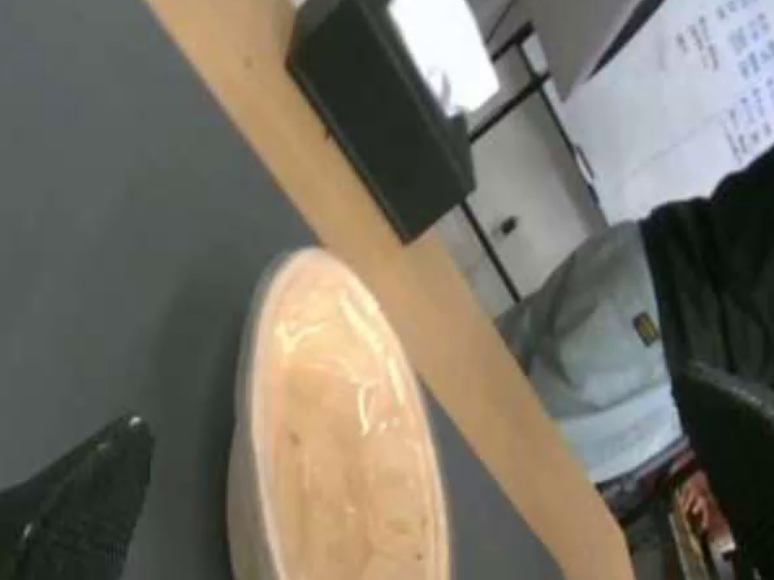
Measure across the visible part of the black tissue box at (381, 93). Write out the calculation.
Real size ≈ 10.1 cm
Opposite edges: (326, 124), (419, 73)
Size in pixels = sqrt((419 - 326)^2 + (124 - 73)^2) = 106 px
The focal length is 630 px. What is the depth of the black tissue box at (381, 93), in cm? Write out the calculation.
Depth = focal length * real size / size in pixels = 630 * 10.1 / 106 = 60.0 cm
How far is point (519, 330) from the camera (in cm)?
144.3
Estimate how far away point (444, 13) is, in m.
0.65
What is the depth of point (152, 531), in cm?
29.7
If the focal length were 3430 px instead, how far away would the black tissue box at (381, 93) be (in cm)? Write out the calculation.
Depth = focal length * real size / size in pixels = 3430 * 10.1 / 106 = 326.8 cm
